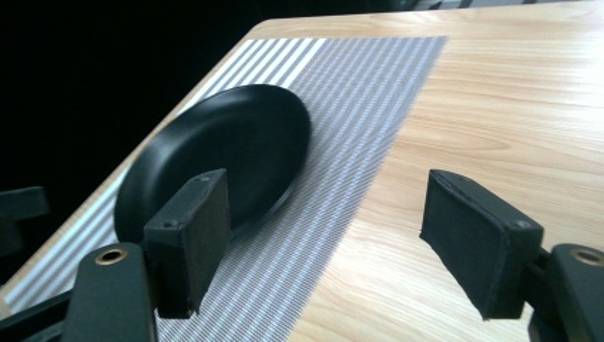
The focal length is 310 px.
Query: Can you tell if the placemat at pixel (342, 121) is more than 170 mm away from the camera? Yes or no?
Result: yes
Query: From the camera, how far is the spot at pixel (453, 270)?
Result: around 86 mm
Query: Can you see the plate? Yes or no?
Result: yes
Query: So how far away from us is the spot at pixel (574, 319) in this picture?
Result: around 50 mm
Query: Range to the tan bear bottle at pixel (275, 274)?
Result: I can't spot any tan bear bottle.
